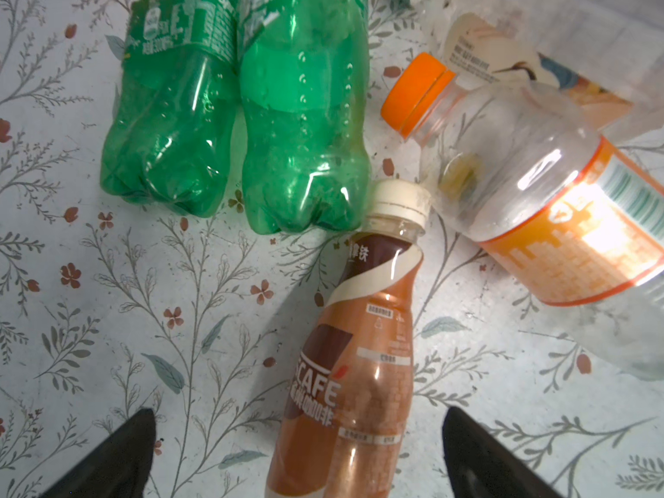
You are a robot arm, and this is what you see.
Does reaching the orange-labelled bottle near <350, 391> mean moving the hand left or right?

Easy: right.

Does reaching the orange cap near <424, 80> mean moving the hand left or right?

Easy: right.

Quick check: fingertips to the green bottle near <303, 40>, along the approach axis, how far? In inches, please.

The green bottle near <303, 40>: 3.1 inches.

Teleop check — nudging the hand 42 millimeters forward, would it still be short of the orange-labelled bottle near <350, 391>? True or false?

false

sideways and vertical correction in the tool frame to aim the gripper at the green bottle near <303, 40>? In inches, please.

Shift 0.2 inches right and 4.3 inches up.

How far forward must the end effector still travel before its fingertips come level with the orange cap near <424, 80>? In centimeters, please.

7.9 centimeters from the fingertips.

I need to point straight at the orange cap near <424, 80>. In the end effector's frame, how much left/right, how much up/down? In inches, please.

The gripper should go 2.2 inches right and 3.8 inches up.

